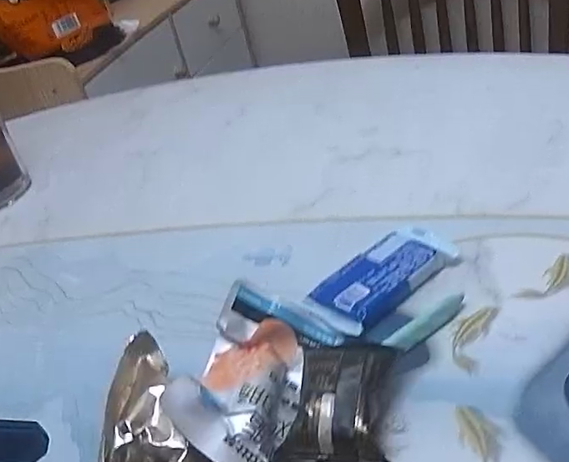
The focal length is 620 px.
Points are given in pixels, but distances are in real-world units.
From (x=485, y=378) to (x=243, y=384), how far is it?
124 mm

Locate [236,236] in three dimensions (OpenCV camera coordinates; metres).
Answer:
(-0.035, 0.003, 0.459)

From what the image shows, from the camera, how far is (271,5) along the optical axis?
1308mm

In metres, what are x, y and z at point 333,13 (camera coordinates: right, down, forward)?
(0.092, -0.470, 1.283)

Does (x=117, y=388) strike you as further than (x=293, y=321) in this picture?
No

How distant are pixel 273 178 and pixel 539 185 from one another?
0.211 metres

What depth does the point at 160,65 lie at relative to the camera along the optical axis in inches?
40.36

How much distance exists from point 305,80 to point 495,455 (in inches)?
19.34

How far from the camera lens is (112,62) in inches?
35.13

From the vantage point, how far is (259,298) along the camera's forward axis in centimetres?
34.0

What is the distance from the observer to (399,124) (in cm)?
54.1

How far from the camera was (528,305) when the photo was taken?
33.5 cm

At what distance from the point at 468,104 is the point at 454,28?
0.735 metres

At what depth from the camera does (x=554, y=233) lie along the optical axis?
379 millimetres

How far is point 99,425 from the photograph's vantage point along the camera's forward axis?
34.3 centimetres

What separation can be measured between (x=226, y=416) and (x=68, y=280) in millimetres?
245

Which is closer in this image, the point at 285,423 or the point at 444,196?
the point at 285,423

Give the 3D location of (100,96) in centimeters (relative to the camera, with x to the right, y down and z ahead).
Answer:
(-26.6, -20.0, 86.3)

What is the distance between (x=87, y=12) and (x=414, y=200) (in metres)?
0.616

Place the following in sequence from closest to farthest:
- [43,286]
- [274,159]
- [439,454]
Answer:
1. [439,454]
2. [43,286]
3. [274,159]

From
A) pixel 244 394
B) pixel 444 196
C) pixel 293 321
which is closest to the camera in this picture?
pixel 244 394

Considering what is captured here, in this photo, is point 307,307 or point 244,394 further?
point 307,307

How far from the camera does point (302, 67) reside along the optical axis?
701 mm
